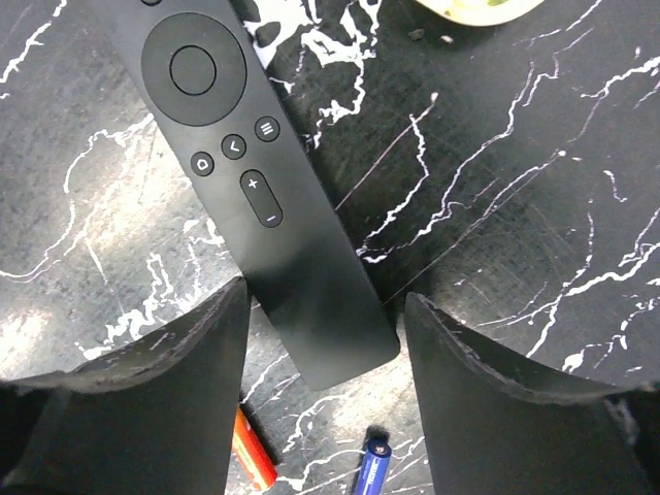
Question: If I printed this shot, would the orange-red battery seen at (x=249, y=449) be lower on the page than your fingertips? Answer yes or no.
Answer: Yes.

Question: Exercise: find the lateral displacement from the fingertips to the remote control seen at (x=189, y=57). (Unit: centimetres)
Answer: 4.2 cm left.

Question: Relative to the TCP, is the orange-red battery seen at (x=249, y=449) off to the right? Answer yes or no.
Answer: No.

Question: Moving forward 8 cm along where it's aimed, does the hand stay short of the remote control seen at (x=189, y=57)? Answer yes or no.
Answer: No.

